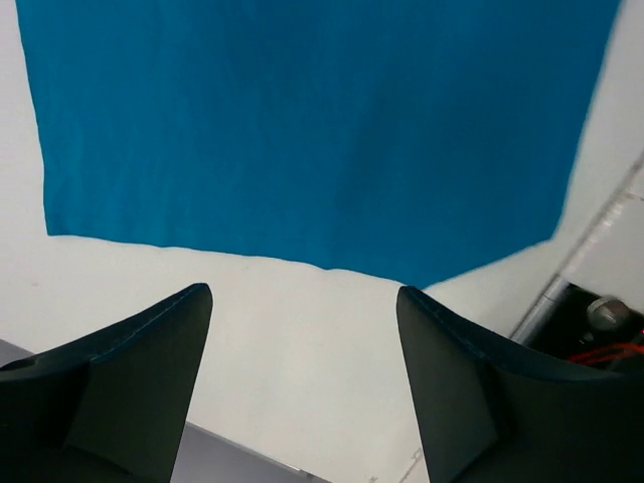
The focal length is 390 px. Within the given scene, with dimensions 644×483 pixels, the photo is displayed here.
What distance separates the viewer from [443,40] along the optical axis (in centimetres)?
27.3

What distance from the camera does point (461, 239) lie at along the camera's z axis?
31.8cm

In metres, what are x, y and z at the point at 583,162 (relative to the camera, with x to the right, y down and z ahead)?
(0.196, -0.063, 0.287)

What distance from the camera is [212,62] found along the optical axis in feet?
1.00

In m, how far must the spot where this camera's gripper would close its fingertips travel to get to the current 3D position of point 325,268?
0.21

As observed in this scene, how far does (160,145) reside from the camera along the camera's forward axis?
0.34 meters

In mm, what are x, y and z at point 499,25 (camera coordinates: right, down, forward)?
(123, -151, 264)

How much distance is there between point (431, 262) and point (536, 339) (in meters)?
0.12

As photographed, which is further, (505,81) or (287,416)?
(287,416)

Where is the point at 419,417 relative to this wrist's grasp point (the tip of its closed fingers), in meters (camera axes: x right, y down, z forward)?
(0.037, 0.036, -0.028)

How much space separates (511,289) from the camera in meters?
0.33

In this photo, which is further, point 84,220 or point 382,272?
point 84,220

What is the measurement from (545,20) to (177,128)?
11.17 inches

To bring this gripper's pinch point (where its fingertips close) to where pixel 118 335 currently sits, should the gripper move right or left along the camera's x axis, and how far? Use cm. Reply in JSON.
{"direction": "left", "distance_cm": 4.2}

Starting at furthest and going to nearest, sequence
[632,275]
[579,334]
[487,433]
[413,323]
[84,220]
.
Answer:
[84,220]
[579,334]
[632,275]
[413,323]
[487,433]

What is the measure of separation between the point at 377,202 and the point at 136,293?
0.867 feet

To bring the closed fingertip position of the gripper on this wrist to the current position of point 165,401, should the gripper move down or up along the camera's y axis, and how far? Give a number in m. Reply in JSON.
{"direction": "down", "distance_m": 0.025}

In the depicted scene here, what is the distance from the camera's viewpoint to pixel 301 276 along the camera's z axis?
0.36 metres

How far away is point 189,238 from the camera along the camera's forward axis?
36.9cm

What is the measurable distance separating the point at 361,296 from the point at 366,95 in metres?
0.17

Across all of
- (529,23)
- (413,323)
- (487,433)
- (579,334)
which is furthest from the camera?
(579,334)

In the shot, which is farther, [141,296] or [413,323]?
[141,296]

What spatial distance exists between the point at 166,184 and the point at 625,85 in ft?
1.18

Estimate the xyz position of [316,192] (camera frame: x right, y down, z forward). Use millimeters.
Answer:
(-1, -46, 329)

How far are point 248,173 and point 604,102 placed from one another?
0.27 meters

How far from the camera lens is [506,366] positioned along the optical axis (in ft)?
0.24

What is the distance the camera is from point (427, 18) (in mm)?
270
